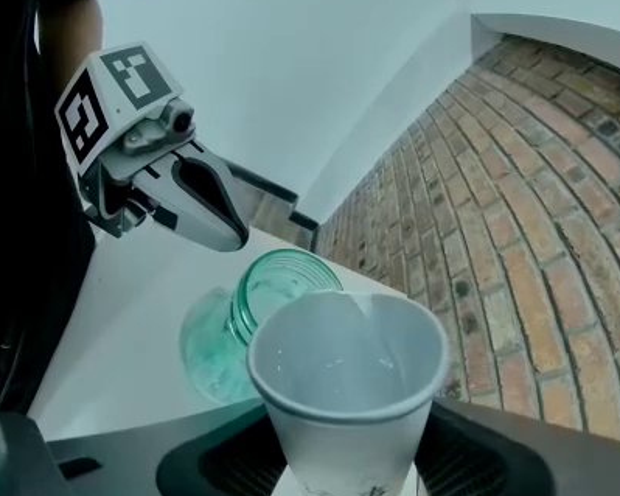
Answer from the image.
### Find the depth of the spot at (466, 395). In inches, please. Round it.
11 inches

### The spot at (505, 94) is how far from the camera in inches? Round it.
19 inches

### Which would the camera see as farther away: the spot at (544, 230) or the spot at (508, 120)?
The spot at (508, 120)

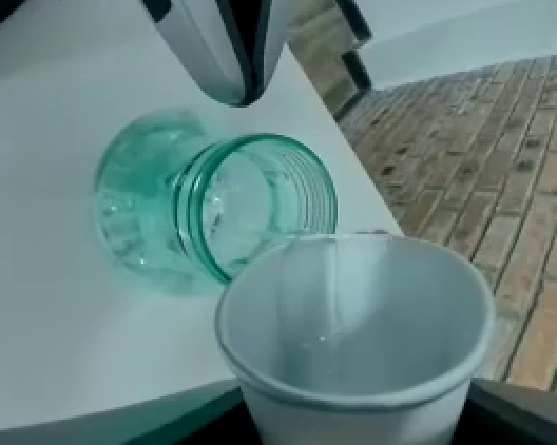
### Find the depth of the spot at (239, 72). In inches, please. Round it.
4 inches

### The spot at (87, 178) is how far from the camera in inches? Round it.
11 inches

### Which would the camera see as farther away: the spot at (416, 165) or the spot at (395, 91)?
The spot at (395, 91)

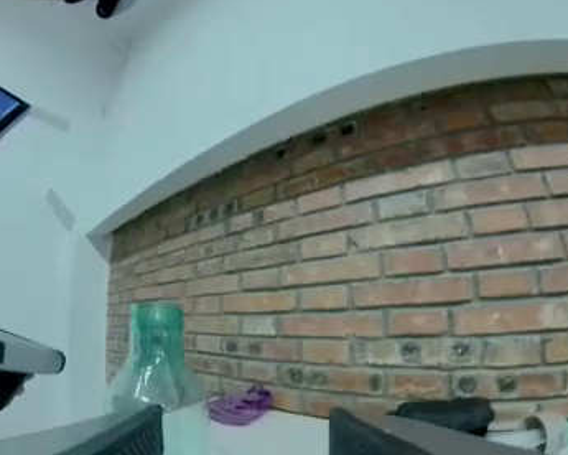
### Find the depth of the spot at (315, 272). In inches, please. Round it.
22 inches

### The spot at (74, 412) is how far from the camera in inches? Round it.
29 inches

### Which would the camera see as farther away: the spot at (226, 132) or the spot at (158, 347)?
The spot at (226, 132)

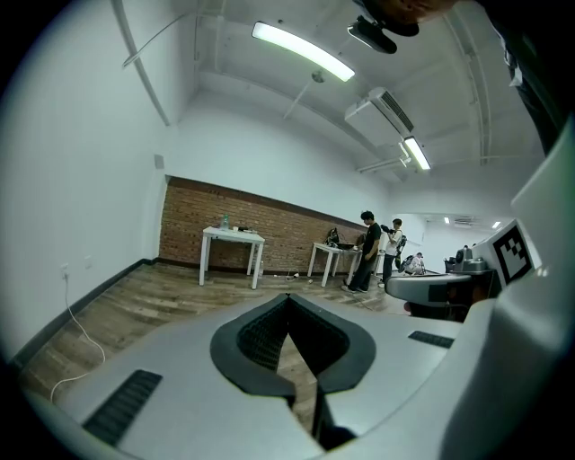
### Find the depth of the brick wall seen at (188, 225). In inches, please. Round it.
75 inches

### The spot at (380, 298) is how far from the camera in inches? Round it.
84 inches

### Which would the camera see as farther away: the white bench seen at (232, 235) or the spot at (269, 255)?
The spot at (269, 255)

